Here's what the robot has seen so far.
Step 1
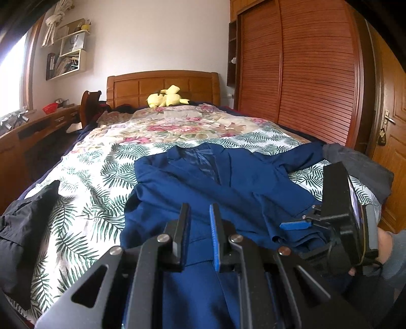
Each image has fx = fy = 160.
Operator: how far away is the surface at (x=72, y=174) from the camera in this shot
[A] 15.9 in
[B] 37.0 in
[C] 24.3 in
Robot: [A] 15.9 in
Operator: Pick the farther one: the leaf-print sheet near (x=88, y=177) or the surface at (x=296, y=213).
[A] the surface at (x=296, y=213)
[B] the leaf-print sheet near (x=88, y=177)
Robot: [B] the leaf-print sheet near (x=88, y=177)
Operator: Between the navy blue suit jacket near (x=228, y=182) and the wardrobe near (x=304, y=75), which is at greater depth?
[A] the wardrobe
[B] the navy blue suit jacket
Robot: [A] the wardrobe
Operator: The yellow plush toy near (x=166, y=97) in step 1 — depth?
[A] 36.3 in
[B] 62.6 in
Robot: [B] 62.6 in
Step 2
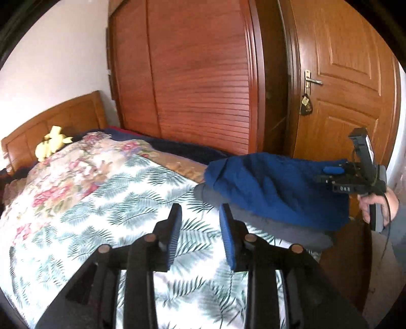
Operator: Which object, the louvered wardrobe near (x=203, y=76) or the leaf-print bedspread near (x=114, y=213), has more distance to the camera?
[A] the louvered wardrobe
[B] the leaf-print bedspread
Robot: [A] the louvered wardrobe
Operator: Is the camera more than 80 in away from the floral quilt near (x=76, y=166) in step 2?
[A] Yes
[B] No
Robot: [B] No
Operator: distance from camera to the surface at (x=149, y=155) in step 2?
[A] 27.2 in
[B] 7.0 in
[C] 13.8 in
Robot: [A] 27.2 in
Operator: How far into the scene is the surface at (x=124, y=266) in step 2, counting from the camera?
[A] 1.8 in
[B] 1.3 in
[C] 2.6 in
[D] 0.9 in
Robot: [C] 2.6 in
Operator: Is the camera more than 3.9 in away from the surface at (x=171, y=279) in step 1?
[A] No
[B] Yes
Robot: [B] Yes
